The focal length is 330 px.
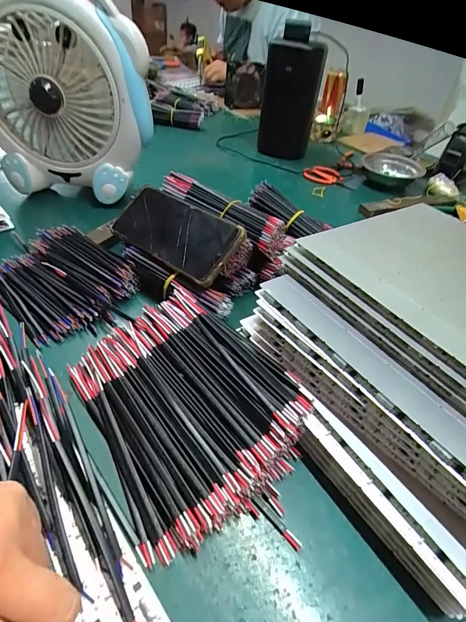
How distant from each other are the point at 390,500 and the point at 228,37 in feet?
4.228

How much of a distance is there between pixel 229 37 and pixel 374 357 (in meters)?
1.207

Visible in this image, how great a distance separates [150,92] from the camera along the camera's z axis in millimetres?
1113

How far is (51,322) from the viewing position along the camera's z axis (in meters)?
0.334

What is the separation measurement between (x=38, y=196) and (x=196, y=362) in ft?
1.454

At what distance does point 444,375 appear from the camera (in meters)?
0.223

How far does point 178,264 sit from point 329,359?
0.648 ft

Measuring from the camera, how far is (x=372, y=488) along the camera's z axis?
0.224m

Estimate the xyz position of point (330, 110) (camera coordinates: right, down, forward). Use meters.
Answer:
(0.242, -0.497, 0.831)

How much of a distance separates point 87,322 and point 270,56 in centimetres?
58.2

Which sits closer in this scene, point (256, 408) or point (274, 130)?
point (256, 408)

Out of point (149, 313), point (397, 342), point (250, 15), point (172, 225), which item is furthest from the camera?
point (250, 15)

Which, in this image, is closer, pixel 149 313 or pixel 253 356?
pixel 253 356

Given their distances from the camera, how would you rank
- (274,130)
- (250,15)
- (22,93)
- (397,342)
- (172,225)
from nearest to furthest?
(397,342), (172,225), (22,93), (274,130), (250,15)

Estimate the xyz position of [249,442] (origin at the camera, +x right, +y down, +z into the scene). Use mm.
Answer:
(12, 95, 242)

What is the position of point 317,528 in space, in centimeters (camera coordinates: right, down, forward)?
(5.9, 15.1, 23.2)

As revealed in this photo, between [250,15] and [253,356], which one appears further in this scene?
[250,15]

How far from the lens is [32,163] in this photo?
0.515 meters

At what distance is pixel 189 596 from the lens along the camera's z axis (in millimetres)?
202

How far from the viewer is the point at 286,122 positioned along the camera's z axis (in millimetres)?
711

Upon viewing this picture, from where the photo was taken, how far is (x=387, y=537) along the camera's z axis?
0.736 feet

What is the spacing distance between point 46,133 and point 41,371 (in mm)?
409

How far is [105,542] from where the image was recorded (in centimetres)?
21.2
